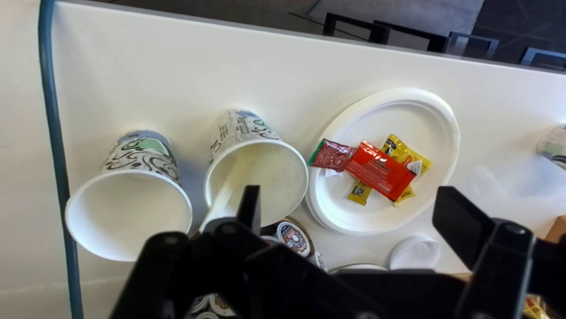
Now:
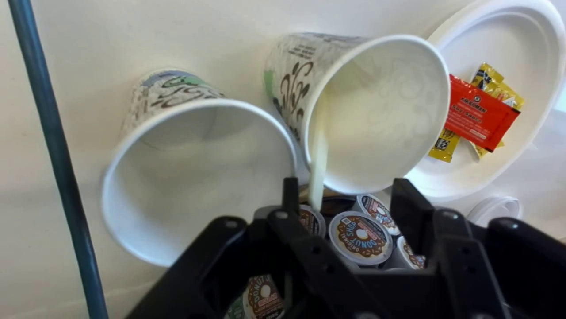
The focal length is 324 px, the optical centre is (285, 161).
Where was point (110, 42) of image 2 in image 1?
[105, 109]
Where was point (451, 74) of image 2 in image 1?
[363, 141]
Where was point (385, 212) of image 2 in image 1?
[299, 239]
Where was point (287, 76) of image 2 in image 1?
[212, 146]
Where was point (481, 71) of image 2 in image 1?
[389, 140]
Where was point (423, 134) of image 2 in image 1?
[296, 193]
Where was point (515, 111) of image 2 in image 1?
[413, 173]
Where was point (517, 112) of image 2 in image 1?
[414, 174]
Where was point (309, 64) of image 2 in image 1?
[219, 144]
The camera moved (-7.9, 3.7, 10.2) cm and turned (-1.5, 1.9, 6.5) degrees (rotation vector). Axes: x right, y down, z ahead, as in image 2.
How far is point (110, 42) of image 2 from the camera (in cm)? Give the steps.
Same point in image 1: (105, 109)
Lens distortion: small
With the camera's turn undone = (105, 109) rotated by (1.5, -1.9, -6.5) degrees = (85, 121)
Shift in y = 121 - 42 = 79 px
Pixels from centre = 121 - 161 = -40 px
Depth = (focal length · move down - pixels from centre · move ahead) / shift = (324 · 3.7 - (-40) · 10.2) / 79 = (1198.8 - (-408)) / 79 = 1606.8 / 79 = 20.3 cm
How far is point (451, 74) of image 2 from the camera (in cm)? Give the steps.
Same point in image 1: (363, 141)
Lens distortion: small
With the camera's turn undone = (363, 141) rotated by (1.5, -1.9, -6.5) degrees = (349, 125)
Shift in x = 349 - 451 = -102 px
Pixels from centre = 349 - 285 = 64 px
Depth = (focal length · move right - pixels from centre · move ahead) / shift = (324 · (-7.9) - 64 · 10.2) / (-102) = (-2559.6 - 652.8) / (-102) = -3212.4 / (-102) = 31.5 cm
